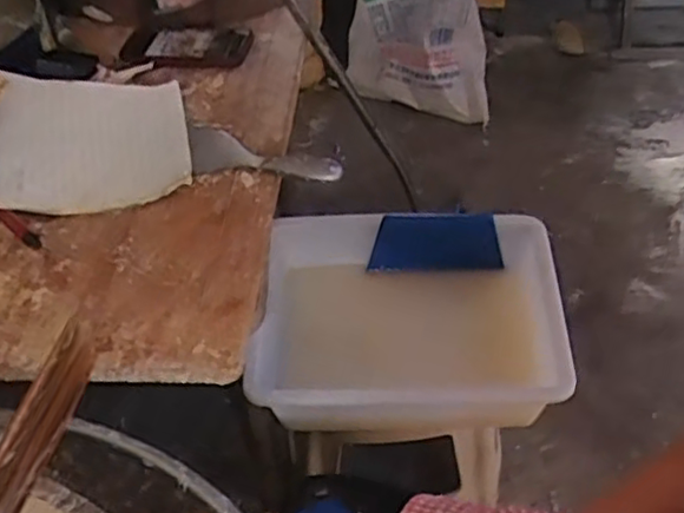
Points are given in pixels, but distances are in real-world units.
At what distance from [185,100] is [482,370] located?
52.6 centimetres

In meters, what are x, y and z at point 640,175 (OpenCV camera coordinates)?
(0.638, -0.172, 1.570)

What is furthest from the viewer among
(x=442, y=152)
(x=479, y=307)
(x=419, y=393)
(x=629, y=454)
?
(x=442, y=152)

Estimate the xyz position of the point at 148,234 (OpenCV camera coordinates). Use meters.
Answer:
(-0.194, -0.020, 0.794)

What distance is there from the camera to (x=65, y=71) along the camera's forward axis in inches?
36.65

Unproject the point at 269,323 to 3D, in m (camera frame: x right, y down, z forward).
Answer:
(-0.097, 0.095, 1.048)

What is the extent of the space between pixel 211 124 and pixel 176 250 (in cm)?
22.0

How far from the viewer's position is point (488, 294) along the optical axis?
3.294 ft

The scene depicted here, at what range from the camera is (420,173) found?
174.6 cm

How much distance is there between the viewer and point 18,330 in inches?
28.06

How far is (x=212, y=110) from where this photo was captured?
3.132ft

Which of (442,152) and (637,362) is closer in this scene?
(637,362)

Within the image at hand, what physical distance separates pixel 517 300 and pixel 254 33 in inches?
19.63

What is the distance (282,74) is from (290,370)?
1.304ft

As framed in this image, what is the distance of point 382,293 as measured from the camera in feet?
3.36

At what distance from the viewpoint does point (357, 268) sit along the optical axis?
1009 millimetres

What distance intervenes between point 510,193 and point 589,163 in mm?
187

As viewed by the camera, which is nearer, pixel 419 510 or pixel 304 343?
pixel 419 510

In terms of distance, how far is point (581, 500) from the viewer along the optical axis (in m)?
1.12

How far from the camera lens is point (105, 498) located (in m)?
1.14

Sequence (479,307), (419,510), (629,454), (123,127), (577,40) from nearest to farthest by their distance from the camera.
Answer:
(419,510) → (123,127) → (479,307) → (629,454) → (577,40)

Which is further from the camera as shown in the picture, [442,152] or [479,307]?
[442,152]

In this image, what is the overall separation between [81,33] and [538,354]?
2.523 ft
